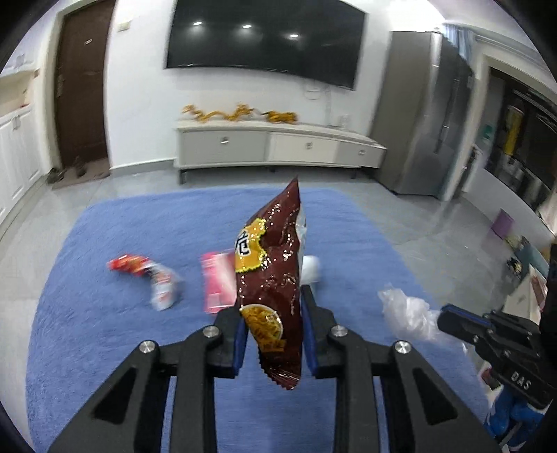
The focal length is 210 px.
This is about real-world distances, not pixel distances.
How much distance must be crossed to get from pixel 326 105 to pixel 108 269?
1976 mm

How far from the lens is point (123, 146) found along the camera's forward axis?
4.107 ft

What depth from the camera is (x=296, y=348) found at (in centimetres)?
9.8

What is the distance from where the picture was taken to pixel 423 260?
1111 mm

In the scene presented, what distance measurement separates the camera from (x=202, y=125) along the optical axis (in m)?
1.188

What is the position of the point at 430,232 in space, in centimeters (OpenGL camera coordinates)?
(125.9, 1.8, -141.0)

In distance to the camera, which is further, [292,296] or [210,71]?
[210,71]

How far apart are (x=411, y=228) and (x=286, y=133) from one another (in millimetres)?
1176

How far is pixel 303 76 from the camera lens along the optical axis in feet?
4.425

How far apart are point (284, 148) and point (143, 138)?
43.52 inches

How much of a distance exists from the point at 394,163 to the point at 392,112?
521 mm

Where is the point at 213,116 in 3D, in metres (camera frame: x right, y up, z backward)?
(-0.445, 0.845, -1.317)

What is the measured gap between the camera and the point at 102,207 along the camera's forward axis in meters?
0.321

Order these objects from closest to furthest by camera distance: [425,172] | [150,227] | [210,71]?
[150,227] < [210,71] < [425,172]

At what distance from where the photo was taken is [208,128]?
3.947 ft

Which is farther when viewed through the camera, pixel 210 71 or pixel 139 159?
pixel 139 159

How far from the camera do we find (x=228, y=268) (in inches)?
8.91

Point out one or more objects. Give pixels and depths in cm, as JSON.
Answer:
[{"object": "white TV cabinet", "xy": [272, 146], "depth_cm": 145.8}, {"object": "blue rug", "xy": [104, 331], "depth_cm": 16.3}, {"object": "pink packet", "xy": [218, 282], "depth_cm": 21.8}, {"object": "dark red snack bag", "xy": [270, 275], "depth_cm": 9.9}, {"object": "grey fridge", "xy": [421, 112], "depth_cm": 130.0}, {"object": "red-and-white wrapper", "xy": [153, 275], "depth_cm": 23.7}]
